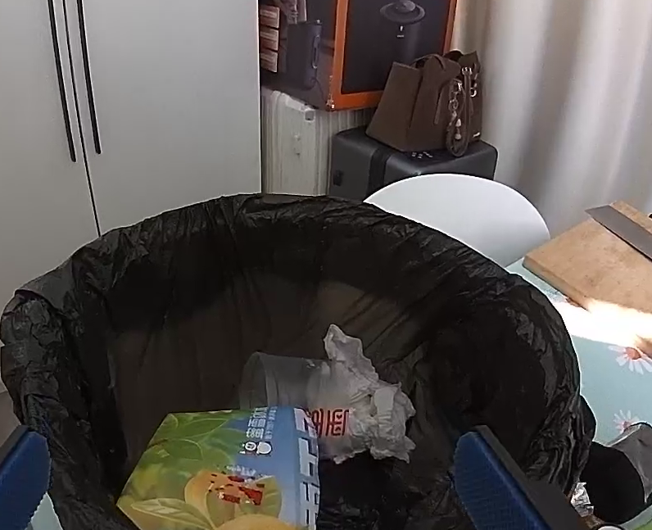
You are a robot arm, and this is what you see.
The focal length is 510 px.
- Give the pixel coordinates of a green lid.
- no green lid visible
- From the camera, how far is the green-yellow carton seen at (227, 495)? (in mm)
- roughly 199 mm
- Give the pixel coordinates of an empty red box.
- not in frame
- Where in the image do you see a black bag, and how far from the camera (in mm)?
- (538, 331), 225 mm
